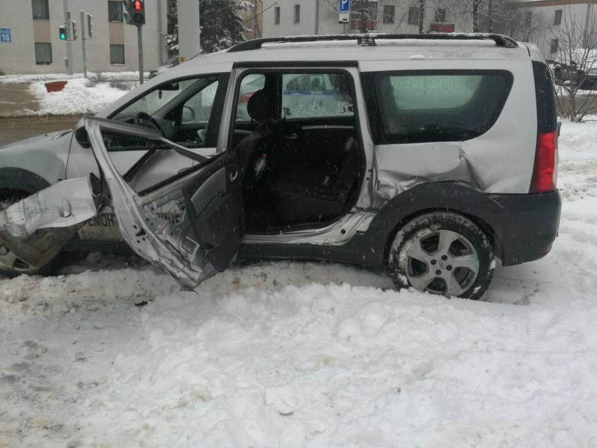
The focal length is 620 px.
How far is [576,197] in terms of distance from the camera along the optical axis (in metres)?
7.63

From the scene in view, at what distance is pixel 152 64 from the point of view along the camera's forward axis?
41.6m

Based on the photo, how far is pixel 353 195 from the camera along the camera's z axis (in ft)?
15.7

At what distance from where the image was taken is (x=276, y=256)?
4811 millimetres

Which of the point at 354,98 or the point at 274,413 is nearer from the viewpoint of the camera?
the point at 274,413

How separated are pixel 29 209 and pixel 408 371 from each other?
2666 mm

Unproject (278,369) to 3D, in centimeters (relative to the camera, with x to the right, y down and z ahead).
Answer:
(-12, 88, 372)

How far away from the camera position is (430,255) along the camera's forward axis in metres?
4.59

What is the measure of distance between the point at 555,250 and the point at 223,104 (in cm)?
321

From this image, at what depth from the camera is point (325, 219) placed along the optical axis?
5.01m

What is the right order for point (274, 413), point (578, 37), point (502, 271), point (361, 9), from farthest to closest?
point (361, 9), point (578, 37), point (502, 271), point (274, 413)

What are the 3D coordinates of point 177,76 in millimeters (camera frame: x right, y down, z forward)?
(-945, -1152, 4803)

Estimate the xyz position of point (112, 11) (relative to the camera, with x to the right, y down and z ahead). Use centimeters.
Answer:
(-1233, -1413, 4054)

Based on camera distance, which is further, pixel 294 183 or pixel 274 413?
pixel 294 183

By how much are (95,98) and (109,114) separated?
57.0 feet

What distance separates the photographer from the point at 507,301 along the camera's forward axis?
4.80 m

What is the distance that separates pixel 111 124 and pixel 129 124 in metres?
0.19

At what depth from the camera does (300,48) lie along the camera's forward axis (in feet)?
15.8

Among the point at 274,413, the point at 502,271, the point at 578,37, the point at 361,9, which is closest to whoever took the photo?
the point at 274,413

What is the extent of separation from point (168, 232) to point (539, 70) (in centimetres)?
284

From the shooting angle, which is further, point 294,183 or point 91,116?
point 294,183

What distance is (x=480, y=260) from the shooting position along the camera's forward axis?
4.52 meters

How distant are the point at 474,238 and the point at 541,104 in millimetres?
1035
